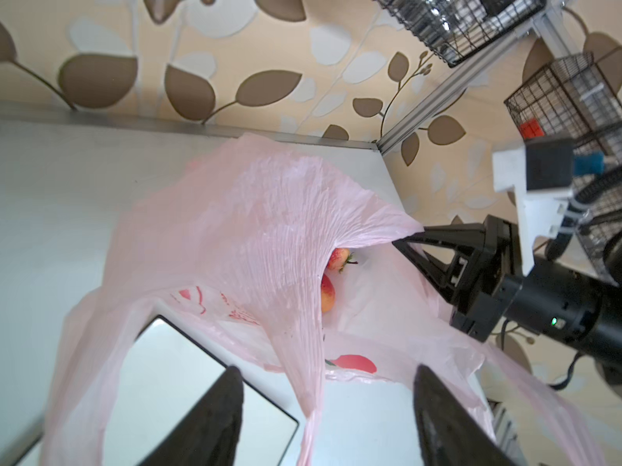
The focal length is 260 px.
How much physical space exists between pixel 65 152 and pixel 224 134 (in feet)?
0.70

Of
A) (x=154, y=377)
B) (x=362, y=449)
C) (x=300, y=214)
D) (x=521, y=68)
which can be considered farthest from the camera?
(x=521, y=68)

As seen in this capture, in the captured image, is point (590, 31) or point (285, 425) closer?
point (285, 425)

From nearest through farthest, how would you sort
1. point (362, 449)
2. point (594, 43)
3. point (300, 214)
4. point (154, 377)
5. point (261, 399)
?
1. point (300, 214)
2. point (154, 377)
3. point (261, 399)
4. point (362, 449)
5. point (594, 43)

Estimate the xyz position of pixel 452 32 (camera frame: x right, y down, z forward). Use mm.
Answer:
(132, -173, 230)

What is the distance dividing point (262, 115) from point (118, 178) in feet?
0.84

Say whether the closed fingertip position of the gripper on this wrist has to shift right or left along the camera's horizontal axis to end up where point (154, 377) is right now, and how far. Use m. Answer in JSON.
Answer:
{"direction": "left", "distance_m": 0.173}

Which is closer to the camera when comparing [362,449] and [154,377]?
[154,377]

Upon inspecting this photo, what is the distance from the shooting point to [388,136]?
74.4cm

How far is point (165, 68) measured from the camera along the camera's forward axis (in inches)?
14.11

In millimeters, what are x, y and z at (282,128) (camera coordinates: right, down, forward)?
(-59, -206, 553)

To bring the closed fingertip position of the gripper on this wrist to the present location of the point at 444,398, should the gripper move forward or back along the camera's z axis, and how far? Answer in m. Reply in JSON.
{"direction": "back", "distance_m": 0.022}

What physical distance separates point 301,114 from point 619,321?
0.52 m

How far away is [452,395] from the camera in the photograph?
0.238 feet

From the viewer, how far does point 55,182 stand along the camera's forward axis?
1.033ft

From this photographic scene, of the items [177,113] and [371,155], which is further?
[371,155]

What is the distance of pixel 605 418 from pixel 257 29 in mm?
918

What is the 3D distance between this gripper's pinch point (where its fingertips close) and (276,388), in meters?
0.30

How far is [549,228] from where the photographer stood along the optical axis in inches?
6.99

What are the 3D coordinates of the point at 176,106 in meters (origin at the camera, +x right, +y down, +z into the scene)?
(-0.206, -0.183, 0.418)

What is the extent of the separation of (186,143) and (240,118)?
0.373 ft

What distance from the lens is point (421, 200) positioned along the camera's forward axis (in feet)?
2.39

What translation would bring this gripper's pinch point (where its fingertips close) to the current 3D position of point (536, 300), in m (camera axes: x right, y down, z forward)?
(0.165, -0.003, 0.089)

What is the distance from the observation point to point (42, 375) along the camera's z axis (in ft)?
0.84

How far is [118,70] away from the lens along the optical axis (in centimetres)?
34.2

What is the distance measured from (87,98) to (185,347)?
32.6 cm

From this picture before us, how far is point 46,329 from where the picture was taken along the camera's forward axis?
0.885ft
